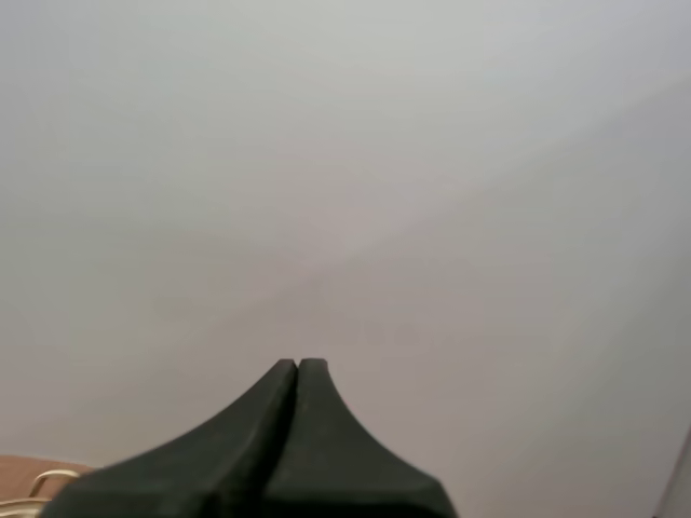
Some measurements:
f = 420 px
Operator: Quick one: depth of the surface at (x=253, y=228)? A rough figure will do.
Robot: approx. 43 cm
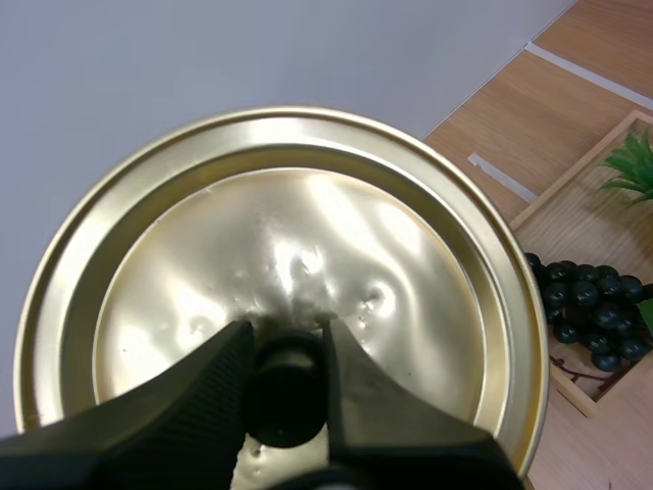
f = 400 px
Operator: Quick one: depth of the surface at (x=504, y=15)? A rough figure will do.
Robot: approx. 42 cm
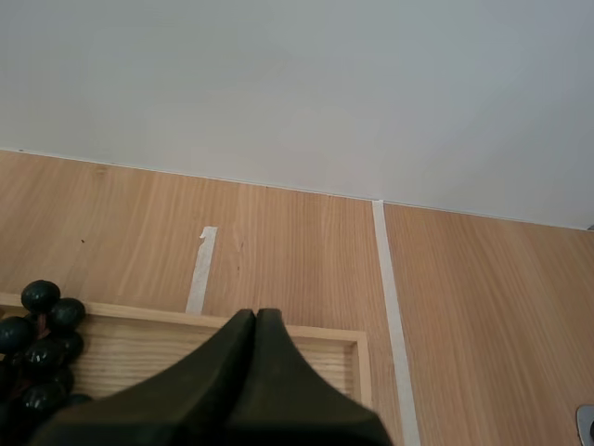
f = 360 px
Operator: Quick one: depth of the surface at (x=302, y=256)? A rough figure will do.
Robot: approx. 32 cm
